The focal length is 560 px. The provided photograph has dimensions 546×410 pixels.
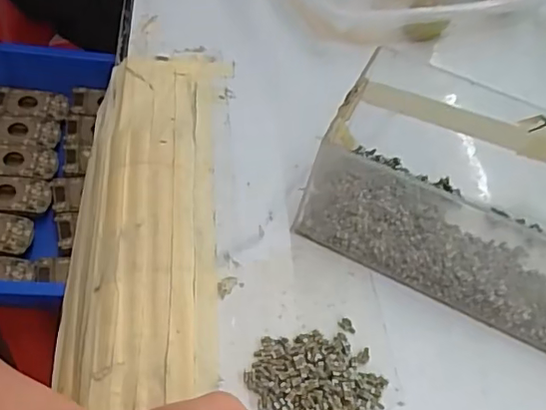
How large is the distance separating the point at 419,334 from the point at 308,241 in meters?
0.076

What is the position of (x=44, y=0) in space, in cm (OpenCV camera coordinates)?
(-35.9, -31.6, 85.2)

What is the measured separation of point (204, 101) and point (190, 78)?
2.5cm

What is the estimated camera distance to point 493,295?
0.985 ft

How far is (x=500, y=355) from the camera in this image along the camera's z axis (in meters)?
0.303

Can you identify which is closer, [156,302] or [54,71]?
[156,302]

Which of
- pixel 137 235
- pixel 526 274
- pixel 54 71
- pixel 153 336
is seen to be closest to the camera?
pixel 153 336

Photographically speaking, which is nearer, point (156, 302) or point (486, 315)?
point (156, 302)

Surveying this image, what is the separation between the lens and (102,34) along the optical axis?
88.7 centimetres

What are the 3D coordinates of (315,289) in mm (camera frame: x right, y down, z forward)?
(21, 46, 303)

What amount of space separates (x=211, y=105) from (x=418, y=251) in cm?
16.4

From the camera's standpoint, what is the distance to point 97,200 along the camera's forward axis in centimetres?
31.0

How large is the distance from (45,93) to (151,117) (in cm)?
44.5

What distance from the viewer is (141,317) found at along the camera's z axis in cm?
26.1

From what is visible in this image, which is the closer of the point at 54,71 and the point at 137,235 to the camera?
the point at 137,235

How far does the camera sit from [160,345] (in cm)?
25.4

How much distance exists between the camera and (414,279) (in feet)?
1.020

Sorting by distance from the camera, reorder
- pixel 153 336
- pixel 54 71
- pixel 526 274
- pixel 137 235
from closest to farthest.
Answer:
pixel 153 336, pixel 137 235, pixel 526 274, pixel 54 71

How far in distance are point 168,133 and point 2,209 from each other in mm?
359

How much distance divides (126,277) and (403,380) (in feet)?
0.481

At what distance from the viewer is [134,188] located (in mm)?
311

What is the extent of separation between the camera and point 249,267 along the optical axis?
30.4 cm

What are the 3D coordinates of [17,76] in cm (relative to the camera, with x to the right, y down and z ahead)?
(-34.4, -17.2, 71.9)
